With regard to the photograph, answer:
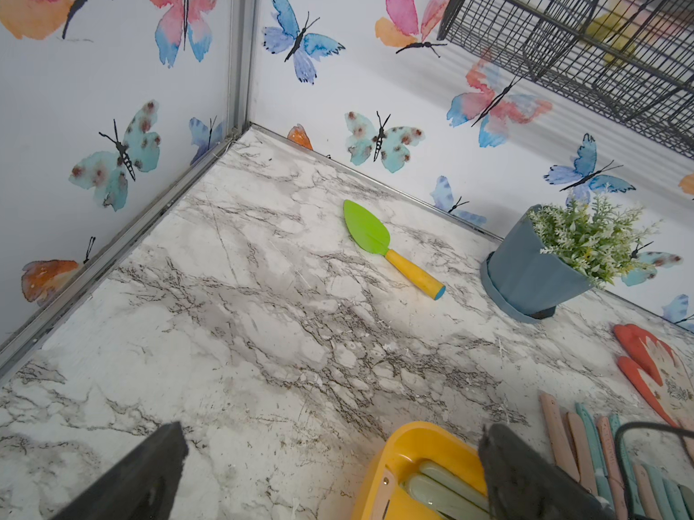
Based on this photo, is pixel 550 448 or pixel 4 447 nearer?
pixel 4 447

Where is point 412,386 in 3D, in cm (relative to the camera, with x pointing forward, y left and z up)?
(37.4, -7.8, -14.5)

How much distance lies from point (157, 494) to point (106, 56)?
15.32 inches

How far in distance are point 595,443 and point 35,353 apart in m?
0.64

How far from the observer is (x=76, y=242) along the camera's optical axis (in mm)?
344

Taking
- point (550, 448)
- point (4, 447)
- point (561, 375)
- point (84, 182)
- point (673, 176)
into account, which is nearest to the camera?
point (4, 447)

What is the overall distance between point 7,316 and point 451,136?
0.65m

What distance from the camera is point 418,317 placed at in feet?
1.44

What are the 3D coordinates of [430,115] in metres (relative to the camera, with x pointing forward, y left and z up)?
(0.540, -0.141, 0.233)

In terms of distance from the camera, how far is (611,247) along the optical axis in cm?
40.0

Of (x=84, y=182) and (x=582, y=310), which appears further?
(x=582, y=310)

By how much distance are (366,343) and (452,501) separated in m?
0.17

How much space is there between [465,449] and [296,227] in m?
0.33

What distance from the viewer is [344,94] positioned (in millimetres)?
543

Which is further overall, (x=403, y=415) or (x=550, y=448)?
(x=550, y=448)

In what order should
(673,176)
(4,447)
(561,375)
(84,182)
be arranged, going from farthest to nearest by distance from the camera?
(673,176) > (561,375) > (84,182) > (4,447)

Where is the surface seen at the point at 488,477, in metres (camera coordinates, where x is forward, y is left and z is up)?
(0.091, -0.041, -0.060)

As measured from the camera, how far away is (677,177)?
525mm

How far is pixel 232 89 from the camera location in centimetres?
53.7

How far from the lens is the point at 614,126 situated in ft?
1.65

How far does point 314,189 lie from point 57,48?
0.34 meters

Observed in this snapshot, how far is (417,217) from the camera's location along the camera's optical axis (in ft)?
1.90

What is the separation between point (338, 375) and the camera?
0.35m
